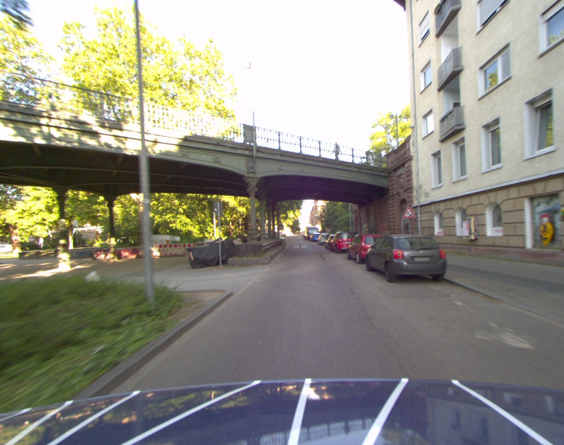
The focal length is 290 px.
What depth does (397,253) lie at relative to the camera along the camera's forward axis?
7.98 m

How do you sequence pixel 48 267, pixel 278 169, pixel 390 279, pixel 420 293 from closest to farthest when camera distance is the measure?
1. pixel 420 293
2. pixel 390 279
3. pixel 278 169
4. pixel 48 267

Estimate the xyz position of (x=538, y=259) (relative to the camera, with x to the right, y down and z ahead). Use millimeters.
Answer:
(8857, 1277, 8960)

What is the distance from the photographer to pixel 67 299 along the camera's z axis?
5236mm

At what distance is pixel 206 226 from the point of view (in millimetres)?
40437

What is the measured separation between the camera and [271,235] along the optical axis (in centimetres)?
2448

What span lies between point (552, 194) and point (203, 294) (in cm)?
1140

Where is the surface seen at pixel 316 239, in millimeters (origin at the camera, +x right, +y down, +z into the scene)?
(5928, 2730, 45928)

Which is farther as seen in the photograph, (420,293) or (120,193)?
(120,193)

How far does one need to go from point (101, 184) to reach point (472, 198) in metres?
20.5

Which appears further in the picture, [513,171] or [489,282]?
[513,171]

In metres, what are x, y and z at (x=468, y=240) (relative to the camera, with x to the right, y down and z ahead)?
(8.78, 0.82, 12.52)

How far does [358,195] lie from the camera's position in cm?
3091

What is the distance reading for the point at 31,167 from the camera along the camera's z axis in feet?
46.7

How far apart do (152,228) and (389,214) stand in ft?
74.8

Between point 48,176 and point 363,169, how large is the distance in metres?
19.3

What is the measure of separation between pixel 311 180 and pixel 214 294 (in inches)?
596

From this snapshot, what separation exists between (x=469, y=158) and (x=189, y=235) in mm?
31403

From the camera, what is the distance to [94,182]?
60.3 feet

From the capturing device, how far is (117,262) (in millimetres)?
21492

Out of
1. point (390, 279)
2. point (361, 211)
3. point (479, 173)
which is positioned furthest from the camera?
point (361, 211)

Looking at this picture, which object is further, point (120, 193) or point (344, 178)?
point (120, 193)

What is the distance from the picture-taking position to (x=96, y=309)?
550cm
